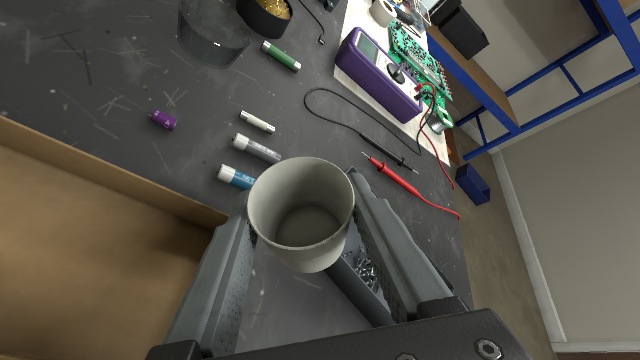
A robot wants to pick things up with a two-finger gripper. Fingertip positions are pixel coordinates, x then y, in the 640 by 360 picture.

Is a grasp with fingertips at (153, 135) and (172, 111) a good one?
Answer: Yes

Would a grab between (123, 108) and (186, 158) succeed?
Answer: No

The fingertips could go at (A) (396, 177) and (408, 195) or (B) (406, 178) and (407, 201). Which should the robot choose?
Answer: B

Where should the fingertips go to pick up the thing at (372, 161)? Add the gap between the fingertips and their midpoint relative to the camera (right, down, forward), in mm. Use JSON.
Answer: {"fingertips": [[394, 191], [395, 170]], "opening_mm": 43, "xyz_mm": [110, 1, 413]}

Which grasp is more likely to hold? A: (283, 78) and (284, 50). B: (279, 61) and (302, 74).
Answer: A

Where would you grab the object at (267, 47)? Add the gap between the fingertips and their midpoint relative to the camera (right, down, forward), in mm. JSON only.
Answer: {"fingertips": [[248, 42], [306, 78]], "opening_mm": 88, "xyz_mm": [-54, -156, 369]}

